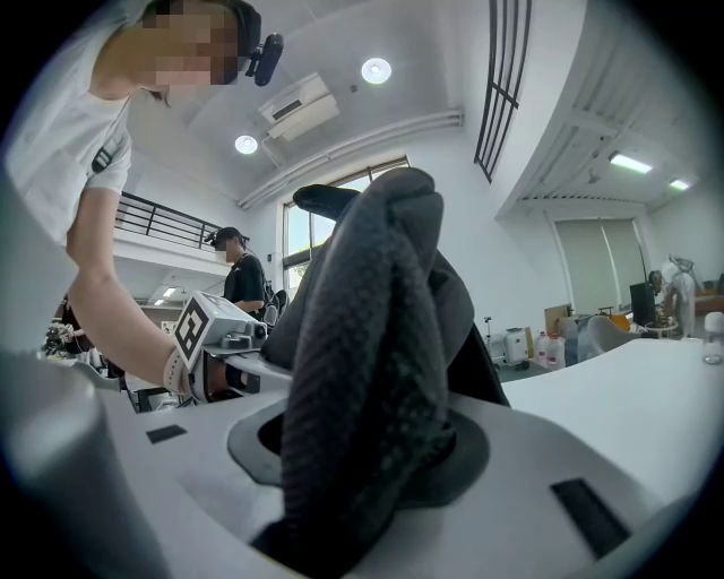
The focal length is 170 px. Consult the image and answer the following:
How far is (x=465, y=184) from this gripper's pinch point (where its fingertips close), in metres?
3.75

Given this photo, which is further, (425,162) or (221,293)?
(221,293)

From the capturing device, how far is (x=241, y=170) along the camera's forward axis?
3930 millimetres

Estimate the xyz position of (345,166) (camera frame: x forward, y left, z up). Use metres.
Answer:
(3.440, 0.374, 2.929)

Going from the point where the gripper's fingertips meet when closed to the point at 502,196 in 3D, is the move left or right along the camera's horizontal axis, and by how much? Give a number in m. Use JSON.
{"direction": "right", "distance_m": 2.103}

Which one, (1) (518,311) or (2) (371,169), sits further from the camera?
(2) (371,169)

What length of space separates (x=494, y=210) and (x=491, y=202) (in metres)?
0.16

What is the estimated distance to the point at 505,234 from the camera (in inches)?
89.99

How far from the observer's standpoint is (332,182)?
12.751ft

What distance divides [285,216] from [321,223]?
4.388 feet

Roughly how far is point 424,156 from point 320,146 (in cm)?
270.9

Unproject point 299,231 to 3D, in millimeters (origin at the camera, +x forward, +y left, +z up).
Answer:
(4167, 1635, 1591)

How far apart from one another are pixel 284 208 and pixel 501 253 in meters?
5.25

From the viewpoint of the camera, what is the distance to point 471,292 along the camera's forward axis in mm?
2475

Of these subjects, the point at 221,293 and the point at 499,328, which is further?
the point at 221,293

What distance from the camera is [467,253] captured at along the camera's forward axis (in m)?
2.53

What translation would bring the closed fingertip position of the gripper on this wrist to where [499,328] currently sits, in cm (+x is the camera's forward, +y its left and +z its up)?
(212.4, -219.2, -52.9)

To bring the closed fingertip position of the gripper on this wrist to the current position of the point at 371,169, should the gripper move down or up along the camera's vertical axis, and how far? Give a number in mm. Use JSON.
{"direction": "up", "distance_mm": 2986}

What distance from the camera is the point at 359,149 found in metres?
3.25

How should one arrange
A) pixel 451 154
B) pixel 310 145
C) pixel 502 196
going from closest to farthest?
pixel 502 196, pixel 451 154, pixel 310 145

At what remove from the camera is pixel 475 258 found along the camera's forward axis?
8.110 feet

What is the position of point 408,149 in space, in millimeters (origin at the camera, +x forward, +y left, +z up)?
(3032, -1045, 3138)

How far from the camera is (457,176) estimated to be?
2.63m

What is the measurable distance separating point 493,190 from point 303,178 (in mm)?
4251

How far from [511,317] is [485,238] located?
53.88 inches

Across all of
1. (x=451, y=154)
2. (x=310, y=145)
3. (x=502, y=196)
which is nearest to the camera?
(x=502, y=196)

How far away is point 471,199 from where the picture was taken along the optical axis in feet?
8.30
